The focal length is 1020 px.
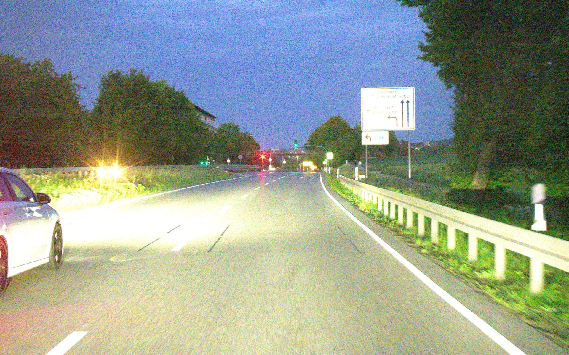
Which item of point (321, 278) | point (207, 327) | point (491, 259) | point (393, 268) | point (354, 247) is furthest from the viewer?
point (354, 247)

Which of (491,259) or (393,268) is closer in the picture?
(393,268)

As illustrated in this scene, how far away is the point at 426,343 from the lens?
27.5 ft

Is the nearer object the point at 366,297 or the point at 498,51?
the point at 366,297

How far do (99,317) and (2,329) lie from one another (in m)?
0.99

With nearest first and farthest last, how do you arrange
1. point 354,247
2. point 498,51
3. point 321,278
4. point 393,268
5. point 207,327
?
point 207,327, point 321,278, point 393,268, point 354,247, point 498,51

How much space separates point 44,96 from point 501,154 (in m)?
58.2

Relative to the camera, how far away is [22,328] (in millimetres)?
8888

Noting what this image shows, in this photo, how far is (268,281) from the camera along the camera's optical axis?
12.7 meters

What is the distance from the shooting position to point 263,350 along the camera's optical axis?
798 centimetres

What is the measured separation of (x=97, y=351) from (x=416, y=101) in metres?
40.7

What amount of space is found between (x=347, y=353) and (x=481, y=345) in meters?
1.14

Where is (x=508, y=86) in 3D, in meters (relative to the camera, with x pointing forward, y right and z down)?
(26.94, 6.01, -2.31)

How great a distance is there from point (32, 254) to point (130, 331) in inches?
128

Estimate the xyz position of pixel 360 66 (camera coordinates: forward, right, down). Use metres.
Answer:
(47.82, 3.69, -5.04)

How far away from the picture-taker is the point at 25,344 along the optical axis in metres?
8.19

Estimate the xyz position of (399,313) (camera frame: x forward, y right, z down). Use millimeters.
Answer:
(9937, 1141, 1361)

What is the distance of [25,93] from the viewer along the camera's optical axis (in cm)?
7861

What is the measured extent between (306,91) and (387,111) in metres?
3.93

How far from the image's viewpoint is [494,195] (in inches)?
1098

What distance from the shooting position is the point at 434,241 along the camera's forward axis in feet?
61.7

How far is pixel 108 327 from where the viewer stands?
9.00 meters
